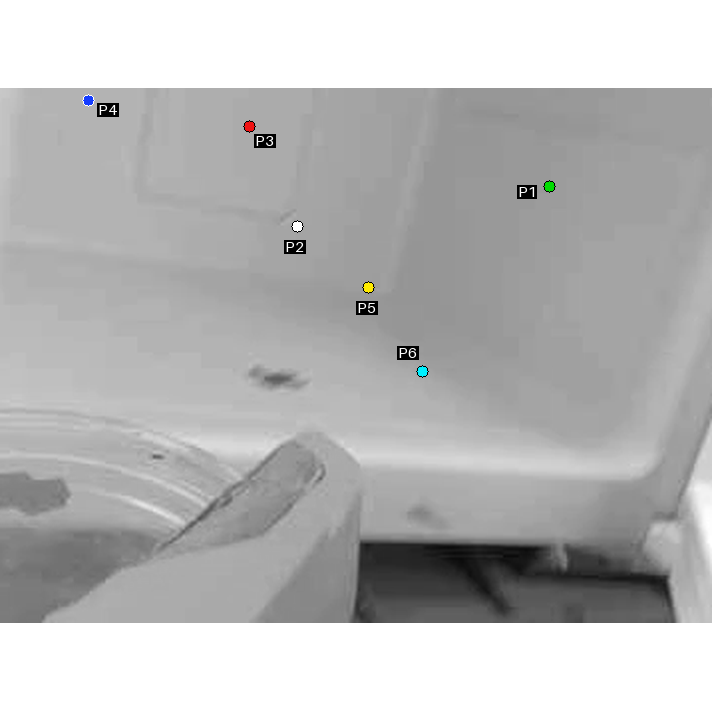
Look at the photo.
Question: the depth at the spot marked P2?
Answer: ~57.0 centimeters

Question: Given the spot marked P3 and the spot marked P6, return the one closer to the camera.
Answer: The spot marked P6

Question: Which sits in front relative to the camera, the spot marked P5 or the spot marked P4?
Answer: The spot marked P4

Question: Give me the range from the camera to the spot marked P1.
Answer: ~46.1 centimeters

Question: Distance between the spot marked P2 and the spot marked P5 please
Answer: ~6.8 centimeters

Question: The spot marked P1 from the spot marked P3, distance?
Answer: ~19.1 centimeters

